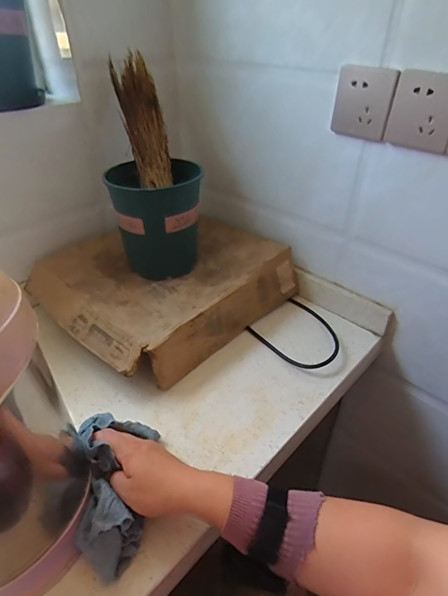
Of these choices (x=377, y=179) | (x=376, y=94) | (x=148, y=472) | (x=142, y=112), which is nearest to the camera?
(x=148, y=472)

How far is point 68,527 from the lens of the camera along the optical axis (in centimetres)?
38.9

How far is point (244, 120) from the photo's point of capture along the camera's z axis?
0.682m

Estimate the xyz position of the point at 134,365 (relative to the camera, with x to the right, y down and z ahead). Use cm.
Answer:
(-12.8, 9.7, 53.4)

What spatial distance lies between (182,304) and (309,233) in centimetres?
27.6

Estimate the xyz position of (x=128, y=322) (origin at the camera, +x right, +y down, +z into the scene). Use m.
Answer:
(-0.147, 0.037, 0.571)

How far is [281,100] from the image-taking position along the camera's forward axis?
0.604m

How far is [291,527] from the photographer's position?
13.51 inches

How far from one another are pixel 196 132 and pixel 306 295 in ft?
1.374

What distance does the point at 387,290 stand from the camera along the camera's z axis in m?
0.633

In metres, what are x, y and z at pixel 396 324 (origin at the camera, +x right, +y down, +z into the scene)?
(0.294, 0.046, 0.638)

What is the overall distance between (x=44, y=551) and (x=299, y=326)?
49.1 cm

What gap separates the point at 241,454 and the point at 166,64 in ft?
2.439

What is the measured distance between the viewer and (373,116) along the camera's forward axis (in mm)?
523

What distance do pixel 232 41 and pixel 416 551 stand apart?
0.784 metres

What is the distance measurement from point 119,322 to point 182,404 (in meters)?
0.156

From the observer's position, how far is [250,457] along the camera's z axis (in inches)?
19.02

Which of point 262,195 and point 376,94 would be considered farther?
point 262,195

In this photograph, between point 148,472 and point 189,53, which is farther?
point 189,53

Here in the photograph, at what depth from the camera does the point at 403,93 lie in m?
0.479

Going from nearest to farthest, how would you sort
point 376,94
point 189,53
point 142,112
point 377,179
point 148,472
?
1. point 148,472
2. point 376,94
3. point 377,179
4. point 142,112
5. point 189,53

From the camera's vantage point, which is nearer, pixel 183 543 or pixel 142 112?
pixel 183 543

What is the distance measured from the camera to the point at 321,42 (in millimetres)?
530
